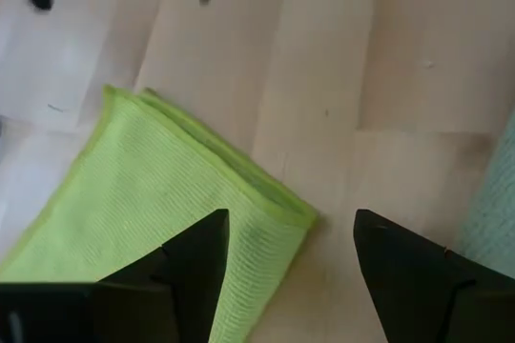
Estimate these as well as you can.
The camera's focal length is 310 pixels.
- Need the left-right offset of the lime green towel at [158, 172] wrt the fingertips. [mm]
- Just about 68 millimeters to the left.
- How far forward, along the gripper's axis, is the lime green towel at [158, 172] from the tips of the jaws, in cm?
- Roughly 6.2 centimeters ahead of the tips.
